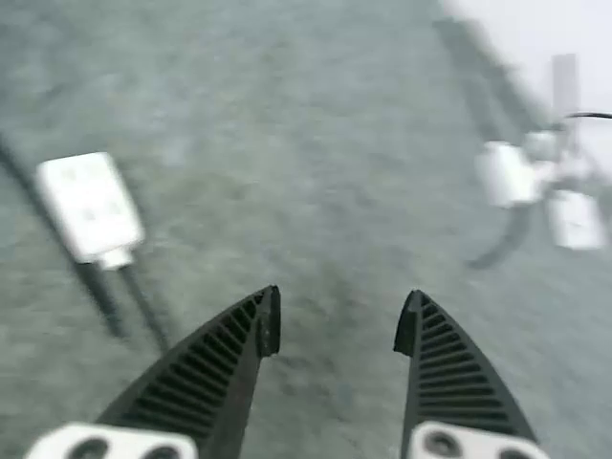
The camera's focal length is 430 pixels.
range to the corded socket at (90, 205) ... 21.1 centimeters
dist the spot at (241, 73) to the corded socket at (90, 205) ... 13.1 centimeters
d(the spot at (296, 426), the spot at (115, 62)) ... 23.4 centimeters
